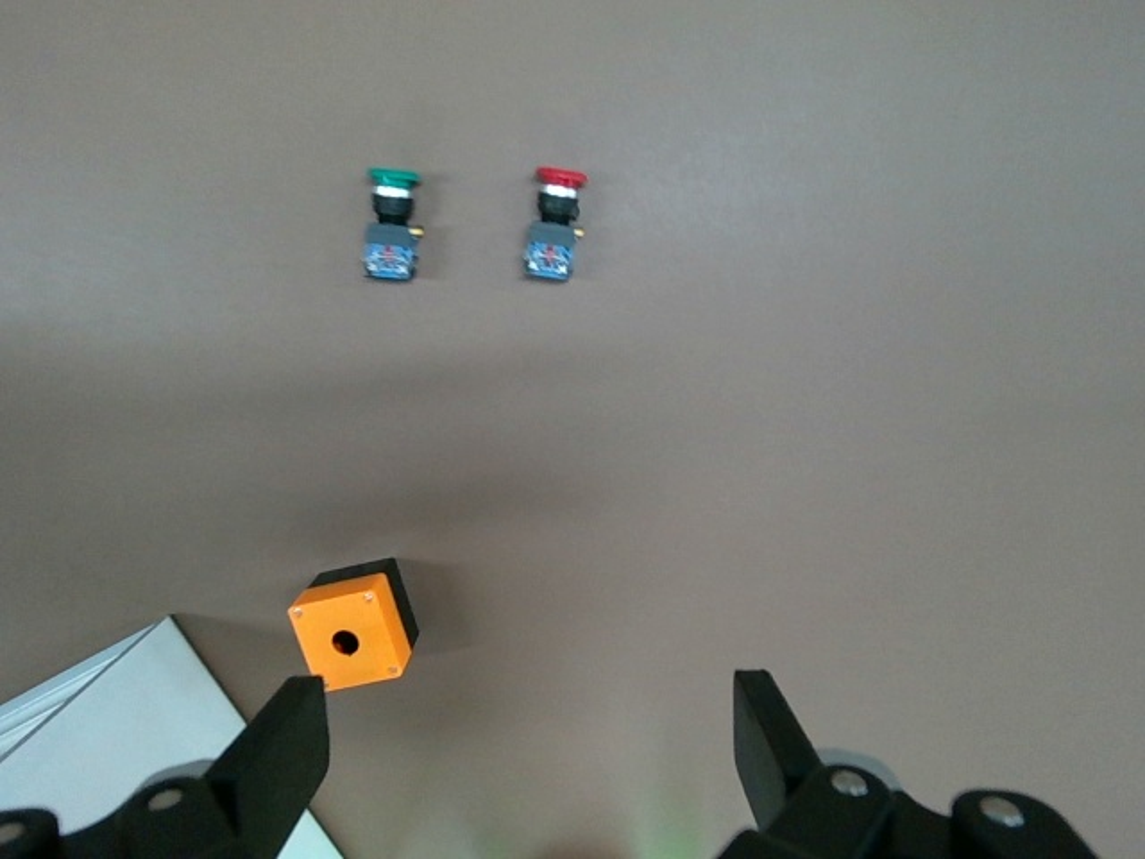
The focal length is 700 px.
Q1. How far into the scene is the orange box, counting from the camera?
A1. ~21.2 in

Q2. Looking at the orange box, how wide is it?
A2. ~3.5 in

